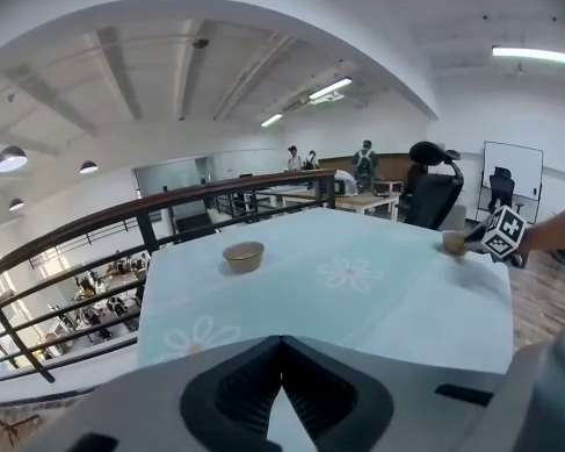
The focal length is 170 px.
Prompt: Is point x=337, y=289 or is point x=381, y=100 the farther one from the camera?
Response: point x=381, y=100

Prompt: Depth-wise, how much farther is point x=369, y=236 than point x=167, y=359? No need to be exact.
Response: ~0.4 m

Prompt: Who is nearer to the camera, point x=289, y=198 or point x=361, y=126?
Response: point x=289, y=198

Prompt: Estimate the true distance between point x=369, y=236 and point x=337, y=289. No need to be exact.
Response: ~0.3 m

Prompt: Please estimate how far point x=381, y=100 lies from point x=361, y=126. No need to be exact.
Response: ~0.8 m

Prompt: Estimate the real-world distance between point x=166, y=117 and point x=289, y=198. No need to be exact.
Response: ~5.4 m

Prompt: Under 11 m from the camera, point x=166, y=117? (Y/N)
Response: Y

